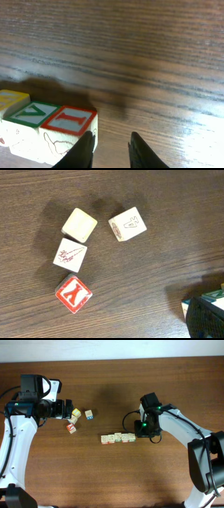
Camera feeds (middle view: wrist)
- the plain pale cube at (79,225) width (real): 30 mm
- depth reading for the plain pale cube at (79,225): 252 mm
